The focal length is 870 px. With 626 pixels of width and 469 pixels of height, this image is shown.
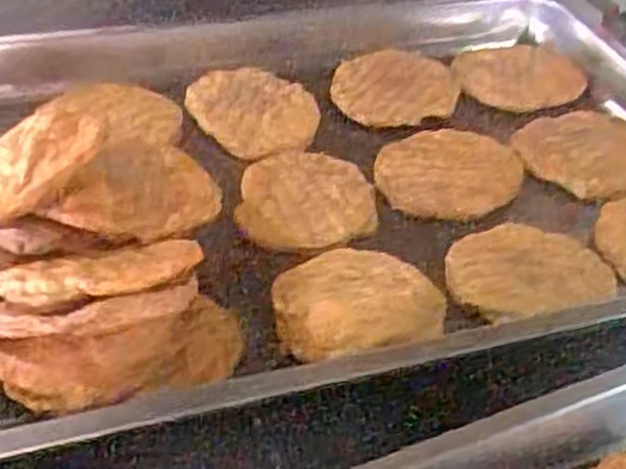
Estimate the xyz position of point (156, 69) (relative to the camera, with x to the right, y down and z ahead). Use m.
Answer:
(-0.127, -0.133, 0.704)

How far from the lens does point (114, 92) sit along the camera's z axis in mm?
667

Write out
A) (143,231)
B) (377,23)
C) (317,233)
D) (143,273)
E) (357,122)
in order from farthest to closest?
1. (377,23)
2. (357,122)
3. (317,233)
4. (143,231)
5. (143,273)

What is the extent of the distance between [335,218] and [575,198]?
0.184 meters

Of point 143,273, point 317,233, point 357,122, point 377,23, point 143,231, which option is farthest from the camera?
point 377,23

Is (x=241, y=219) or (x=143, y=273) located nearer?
(x=143, y=273)

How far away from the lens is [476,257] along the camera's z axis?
1.826 ft

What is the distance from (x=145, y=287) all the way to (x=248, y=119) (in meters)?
0.273

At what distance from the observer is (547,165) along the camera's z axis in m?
0.641

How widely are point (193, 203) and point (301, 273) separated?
0.272 feet

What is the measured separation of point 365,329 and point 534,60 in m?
0.381

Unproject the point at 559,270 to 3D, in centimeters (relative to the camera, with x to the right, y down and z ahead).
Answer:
(15.4, 2.3, 54.0)

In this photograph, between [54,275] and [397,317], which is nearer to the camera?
[54,275]

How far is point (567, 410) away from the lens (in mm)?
440

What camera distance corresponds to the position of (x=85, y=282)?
1.374 feet

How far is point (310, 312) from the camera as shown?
50.5cm

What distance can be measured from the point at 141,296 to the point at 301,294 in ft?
0.410

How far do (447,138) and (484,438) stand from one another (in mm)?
292

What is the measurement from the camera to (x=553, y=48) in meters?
0.774

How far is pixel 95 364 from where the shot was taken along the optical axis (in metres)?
0.445

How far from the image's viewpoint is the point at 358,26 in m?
0.742

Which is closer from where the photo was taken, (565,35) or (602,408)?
(602,408)

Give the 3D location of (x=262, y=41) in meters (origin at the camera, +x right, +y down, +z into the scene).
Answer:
(-0.041, -0.158, 0.709)
